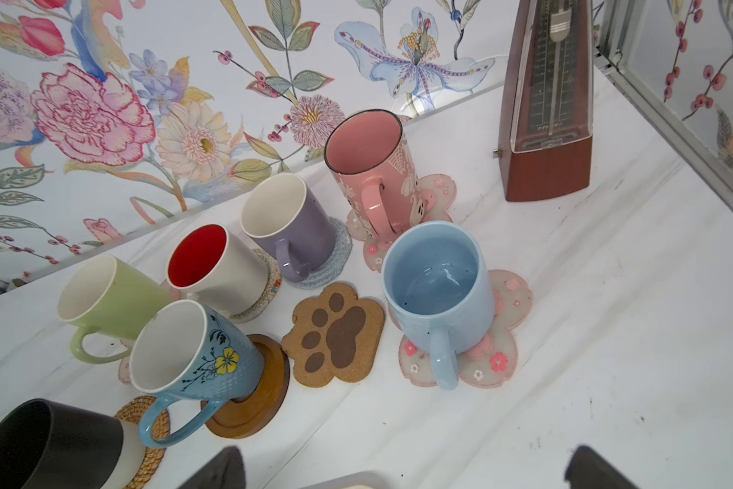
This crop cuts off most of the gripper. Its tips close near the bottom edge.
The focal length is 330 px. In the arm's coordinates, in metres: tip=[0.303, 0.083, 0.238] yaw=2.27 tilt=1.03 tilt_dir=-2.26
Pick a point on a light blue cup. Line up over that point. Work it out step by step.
Light blue cup: at (436, 280)
Spot straight below the gripper: (474, 478)
Error right in the picture ≈ -0.021 m
Error up in the picture ≈ 0.181 m
Picture right, in the arm's axes = (cos(yaw), sin(yaw)) = (cos(2.27), sin(2.27)) = (-0.644, 0.765)
Picture up, in the arm's axes = (-sin(yaw), cos(yaw)) = (-0.765, -0.644)
Move = error right * picture right + error up * picture up = -0.021 * (-0.644, 0.765) + 0.181 * (-0.765, -0.644) = (-0.125, -0.133) m
Target = tip + move = (0.303, 0.083) + (-0.125, -0.133) = (0.178, -0.050) m
Length of the move = sqrt((-0.125)^2 + (-0.133)^2) = 0.183 m
Lined up before the move (within 0.02 m)? 0.183 >= 0.02, so no
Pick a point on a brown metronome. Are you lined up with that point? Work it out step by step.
Brown metronome: at (543, 151)
Spot straight below the gripper: (474, 478)
Error right in the picture ≈ 0.109 m
Error up in the picture ≈ 0.273 m
Picture right, in the arm's axes = (cos(yaw), sin(yaw)) = (cos(2.27), sin(2.27)) = (-0.644, 0.765)
Picture up, in the arm's axes = (-sin(yaw), cos(yaw)) = (-0.765, -0.644)
Move = error right * picture right + error up * picture up = 0.109 * (-0.644, 0.765) + 0.273 * (-0.765, -0.644) = (-0.279, -0.092) m
Target = tip + move = (0.303, 0.083) + (-0.279, -0.092) = (0.024, -0.009) m
Length of the move = sqrt((-0.279)^2 + (-0.092)^2) = 0.294 m
Lined up (within 0.02 m)? 0.294 >= 0.02, so no
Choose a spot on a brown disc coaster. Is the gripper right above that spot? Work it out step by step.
Brown disc coaster: at (243, 417)
Spot straight below the gripper: (474, 478)
Error right in the picture ≈ -0.241 m
Error up in the picture ≈ 0.057 m
Picture right, in the arm's axes = (cos(yaw), sin(yaw)) = (cos(2.27), sin(2.27)) = (-0.644, 0.765)
Picture up, in the arm's axes = (-sin(yaw), cos(yaw)) = (-0.765, -0.644)
Move = error right * picture right + error up * picture up = -0.241 * (-0.644, 0.765) + 0.057 * (-0.765, -0.644) = (0.112, -0.221) m
Target = tip + move = (0.303, 0.083) + (0.112, -0.221) = (0.415, -0.138) m
Length of the move = sqrt(0.112^2 + (-0.221)^2) = 0.248 m
Lined up (within 0.02 m)? 0.248 >= 0.02, so no
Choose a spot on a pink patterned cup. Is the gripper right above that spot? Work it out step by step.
Pink patterned cup: at (377, 184)
Spot straight below the gripper: (474, 478)
Error right in the picture ≈ -0.054 m
Error up in the picture ≈ 0.227 m
Picture right, in the arm's axes = (cos(yaw), sin(yaw)) = (cos(2.27), sin(2.27)) = (-0.644, 0.765)
Picture up, in the arm's axes = (-sin(yaw), cos(yaw)) = (-0.765, -0.644)
Move = error right * picture right + error up * picture up = -0.054 * (-0.644, 0.765) + 0.227 * (-0.765, -0.644) = (-0.139, -0.187) m
Target = tip + move = (0.303, 0.083) + (-0.139, -0.187) = (0.164, -0.104) m
Length of the move = sqrt((-0.139)^2 + (-0.187)^2) = 0.233 m
Lined up (within 0.02 m)? 0.233 >= 0.02, so no
